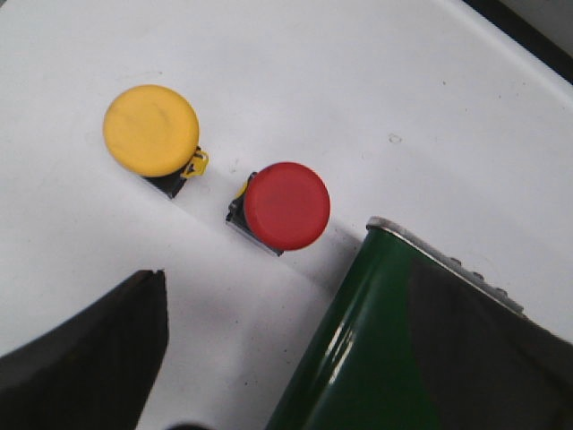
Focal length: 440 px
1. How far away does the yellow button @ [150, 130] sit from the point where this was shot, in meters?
0.185
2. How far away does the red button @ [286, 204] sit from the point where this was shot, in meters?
0.193
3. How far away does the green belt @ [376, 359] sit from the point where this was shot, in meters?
0.196
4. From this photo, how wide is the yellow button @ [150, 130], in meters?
0.038
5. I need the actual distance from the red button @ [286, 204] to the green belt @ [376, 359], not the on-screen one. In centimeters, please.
8.0
